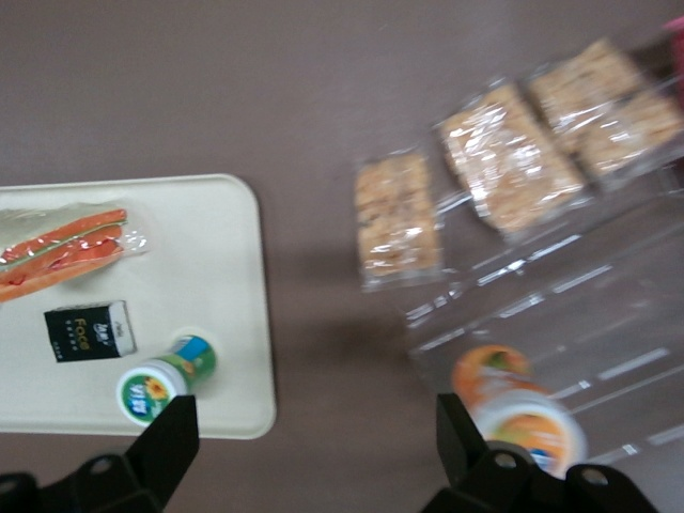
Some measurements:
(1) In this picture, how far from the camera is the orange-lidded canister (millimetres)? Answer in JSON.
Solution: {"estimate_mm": 214}
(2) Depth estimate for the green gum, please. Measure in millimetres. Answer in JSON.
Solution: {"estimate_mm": 335}
